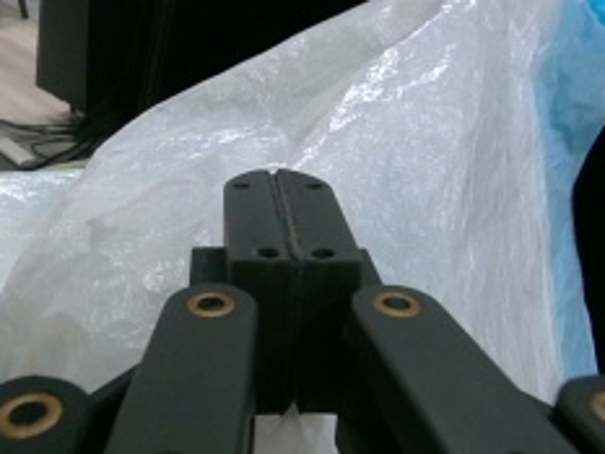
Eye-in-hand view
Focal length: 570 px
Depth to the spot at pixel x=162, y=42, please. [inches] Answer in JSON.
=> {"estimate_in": 61.6}
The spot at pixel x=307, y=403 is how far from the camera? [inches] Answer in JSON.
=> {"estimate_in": 3.6}
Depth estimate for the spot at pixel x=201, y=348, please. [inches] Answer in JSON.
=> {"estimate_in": 2.6}
